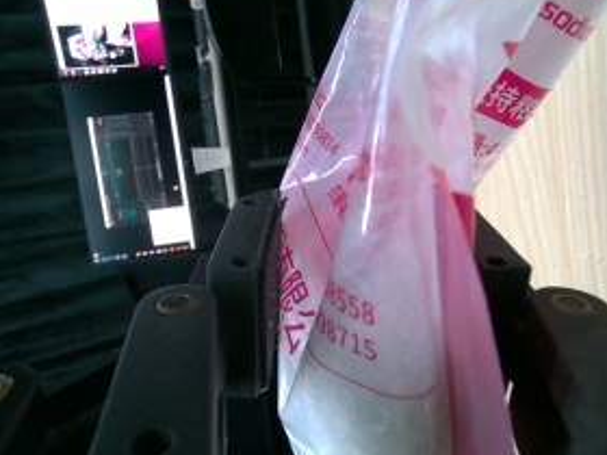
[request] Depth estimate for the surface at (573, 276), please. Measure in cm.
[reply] 28.5 cm
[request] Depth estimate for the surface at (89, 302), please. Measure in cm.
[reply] 225.4 cm
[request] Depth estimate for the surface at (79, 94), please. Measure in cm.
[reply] 185.1 cm
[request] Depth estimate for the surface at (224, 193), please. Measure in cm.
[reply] 170.6 cm
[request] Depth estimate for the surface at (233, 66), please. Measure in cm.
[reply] 113.5 cm
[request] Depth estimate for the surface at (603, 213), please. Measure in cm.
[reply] 25.5 cm
